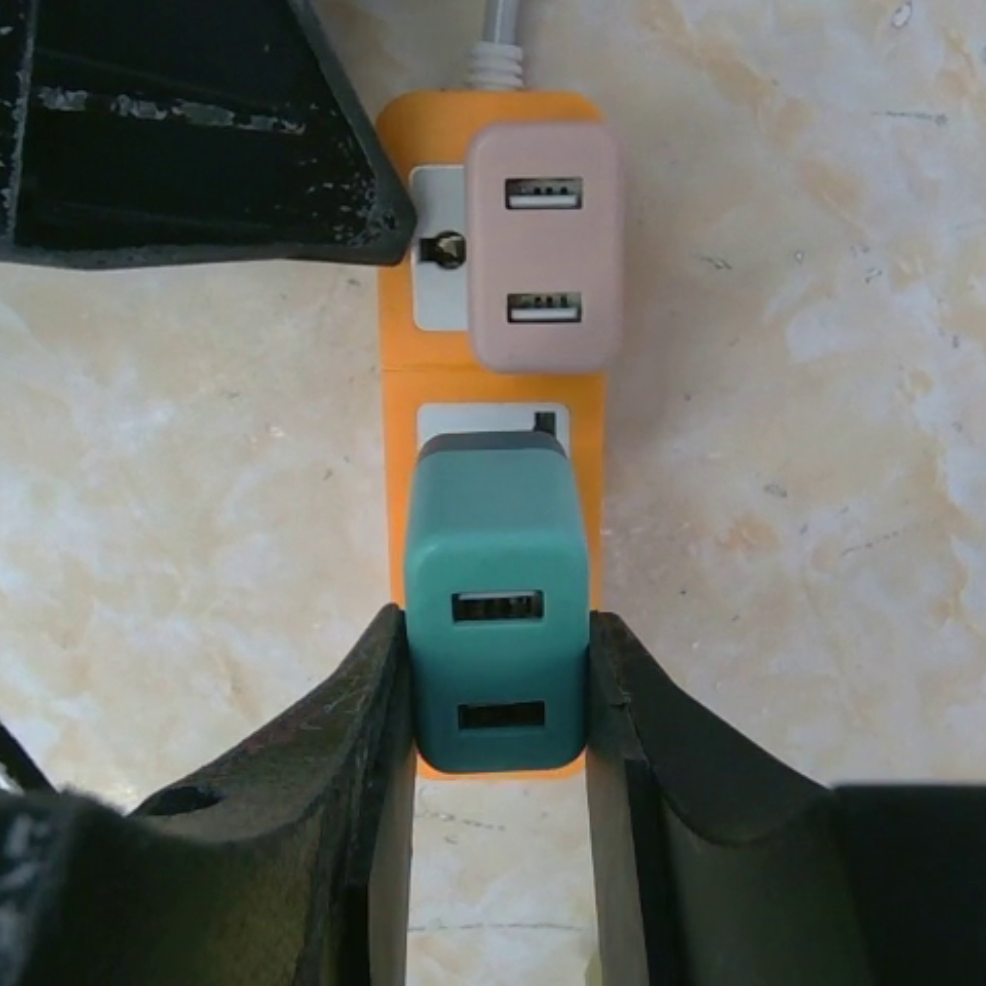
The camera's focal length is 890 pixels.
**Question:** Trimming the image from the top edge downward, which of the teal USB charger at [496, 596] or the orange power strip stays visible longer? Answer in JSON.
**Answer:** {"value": "the teal USB charger"}

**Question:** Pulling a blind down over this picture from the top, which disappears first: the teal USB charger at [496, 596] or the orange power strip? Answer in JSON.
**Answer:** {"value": "the orange power strip"}

